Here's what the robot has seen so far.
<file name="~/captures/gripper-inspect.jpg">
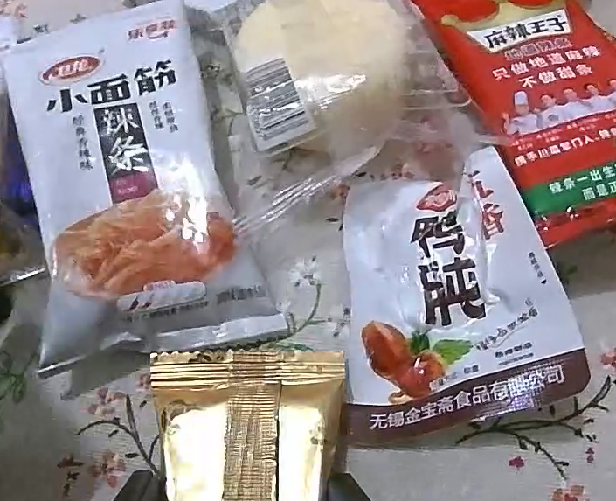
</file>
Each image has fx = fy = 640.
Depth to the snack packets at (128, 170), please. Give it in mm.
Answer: about 191 millimeters
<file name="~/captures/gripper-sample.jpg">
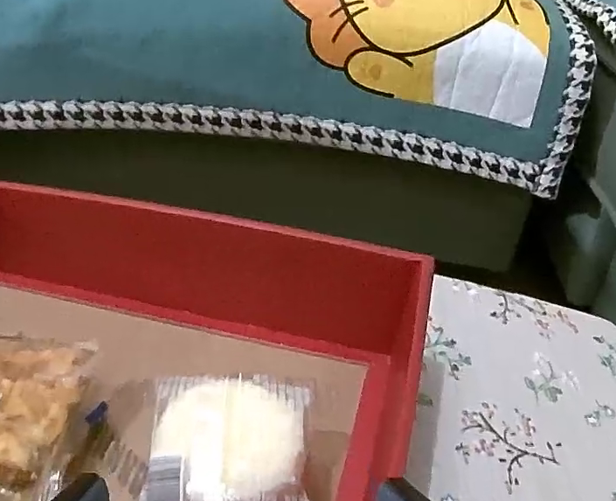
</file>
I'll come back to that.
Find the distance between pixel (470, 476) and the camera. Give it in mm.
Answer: about 284 millimeters
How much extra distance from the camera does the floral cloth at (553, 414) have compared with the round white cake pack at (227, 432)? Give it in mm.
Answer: about 90 millimeters
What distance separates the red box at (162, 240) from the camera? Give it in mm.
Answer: about 326 millimeters
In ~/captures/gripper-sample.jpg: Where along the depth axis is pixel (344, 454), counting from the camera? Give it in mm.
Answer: about 287 millimeters
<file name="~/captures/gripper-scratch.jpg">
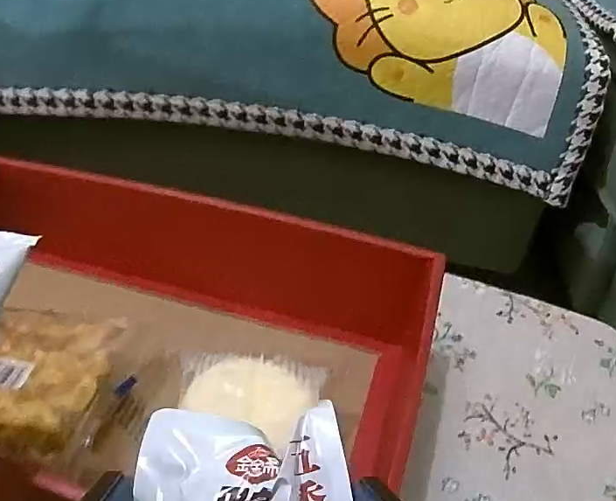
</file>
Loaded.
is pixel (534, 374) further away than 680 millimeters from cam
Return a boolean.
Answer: false
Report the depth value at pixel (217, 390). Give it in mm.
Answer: about 257 millimeters
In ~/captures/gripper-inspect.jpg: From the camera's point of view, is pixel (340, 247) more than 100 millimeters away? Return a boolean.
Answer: true
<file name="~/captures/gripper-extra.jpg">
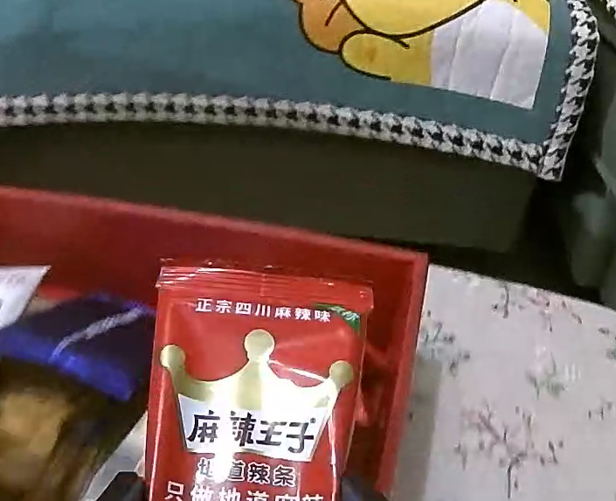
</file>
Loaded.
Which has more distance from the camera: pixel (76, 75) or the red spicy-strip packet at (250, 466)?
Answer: pixel (76, 75)
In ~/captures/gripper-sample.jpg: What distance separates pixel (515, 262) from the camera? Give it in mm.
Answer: about 700 millimeters
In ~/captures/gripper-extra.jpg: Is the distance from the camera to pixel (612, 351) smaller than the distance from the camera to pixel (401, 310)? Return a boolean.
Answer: false
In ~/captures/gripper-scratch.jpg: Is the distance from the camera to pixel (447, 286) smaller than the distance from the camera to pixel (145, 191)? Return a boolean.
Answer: false
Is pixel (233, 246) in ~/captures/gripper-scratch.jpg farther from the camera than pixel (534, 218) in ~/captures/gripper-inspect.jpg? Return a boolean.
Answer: true
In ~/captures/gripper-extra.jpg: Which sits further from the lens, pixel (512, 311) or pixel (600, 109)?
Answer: pixel (600, 109)
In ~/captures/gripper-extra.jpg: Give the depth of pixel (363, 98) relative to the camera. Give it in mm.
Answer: about 523 millimeters
